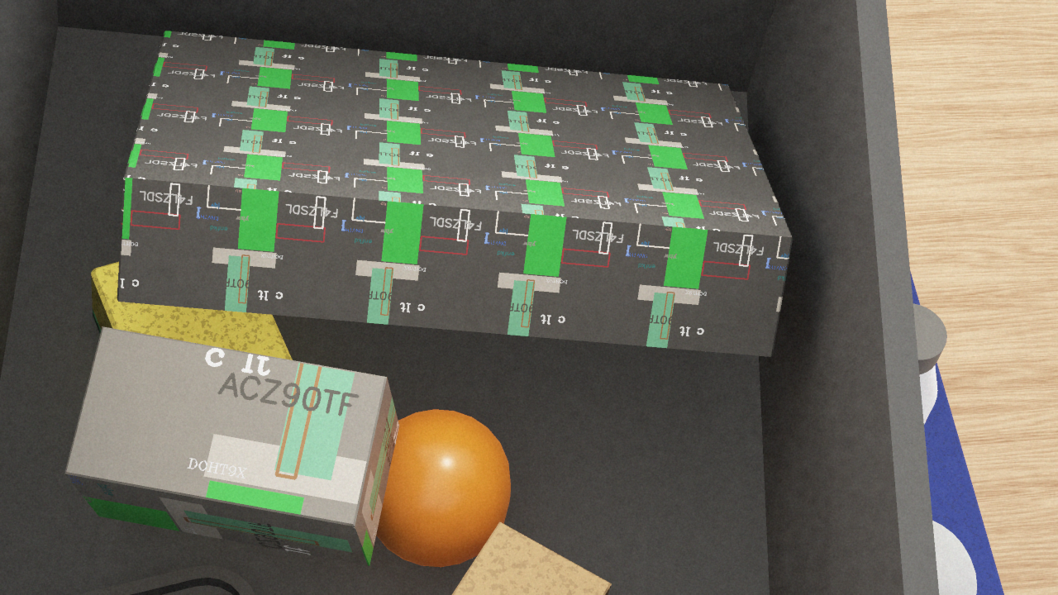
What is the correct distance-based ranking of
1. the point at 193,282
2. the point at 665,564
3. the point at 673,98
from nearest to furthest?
the point at 193,282 → the point at 665,564 → the point at 673,98

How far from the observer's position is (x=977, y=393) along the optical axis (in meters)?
2.337

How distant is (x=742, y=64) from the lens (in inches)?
50.97

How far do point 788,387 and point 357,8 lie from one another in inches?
12.33

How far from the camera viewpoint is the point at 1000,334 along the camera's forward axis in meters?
2.380

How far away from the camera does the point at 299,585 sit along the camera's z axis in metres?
1.112

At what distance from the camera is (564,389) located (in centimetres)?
119.1

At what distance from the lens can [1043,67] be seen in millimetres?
2586

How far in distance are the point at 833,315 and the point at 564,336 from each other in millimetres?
119

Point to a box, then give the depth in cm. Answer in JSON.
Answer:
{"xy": [450, 197], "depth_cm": 105.3}

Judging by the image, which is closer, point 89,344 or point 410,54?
point 89,344

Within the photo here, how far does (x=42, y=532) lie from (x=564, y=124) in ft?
1.029

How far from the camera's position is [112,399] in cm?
101.4

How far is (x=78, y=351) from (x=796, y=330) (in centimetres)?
34.7

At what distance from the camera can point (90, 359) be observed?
1165 millimetres

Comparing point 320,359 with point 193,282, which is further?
point 320,359

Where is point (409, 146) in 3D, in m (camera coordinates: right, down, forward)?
(-0.055, -0.069, 1.106)

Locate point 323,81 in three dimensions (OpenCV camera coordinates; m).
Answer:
(-0.101, -0.106, 1.178)
